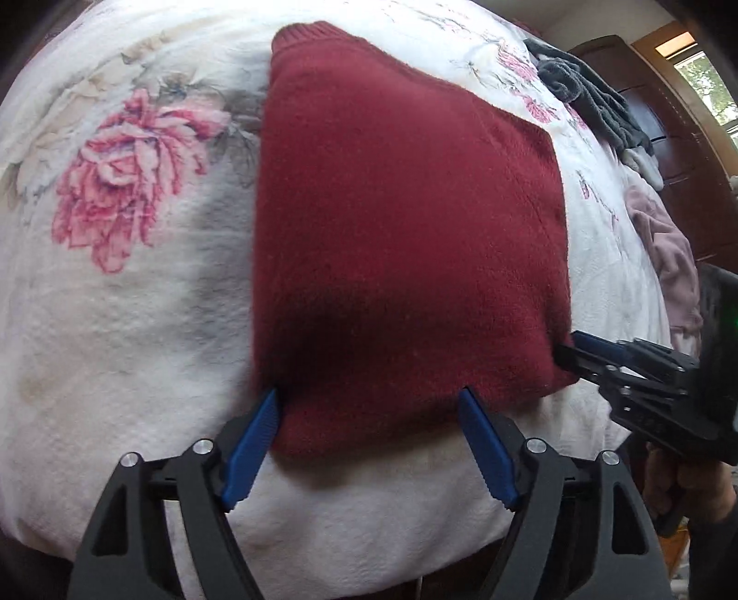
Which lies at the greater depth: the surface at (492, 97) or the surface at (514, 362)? The surface at (492, 97).
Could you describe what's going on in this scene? A folded dark red garment lies on a bed with a white, pink-flowered cover, and gripper jaws are positioned at its near edge. A second gripper, held by a hand, reaches in from the right at a corner of the garment. More fabric items lie along the far side of the bed, near dark wood and a window.
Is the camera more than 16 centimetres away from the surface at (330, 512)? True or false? False.
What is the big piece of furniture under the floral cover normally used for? Sleeping or resting on
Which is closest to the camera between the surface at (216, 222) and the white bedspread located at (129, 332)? The white bedspread located at (129, 332).
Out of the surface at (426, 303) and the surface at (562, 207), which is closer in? The surface at (426, 303).
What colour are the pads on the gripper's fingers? Blue
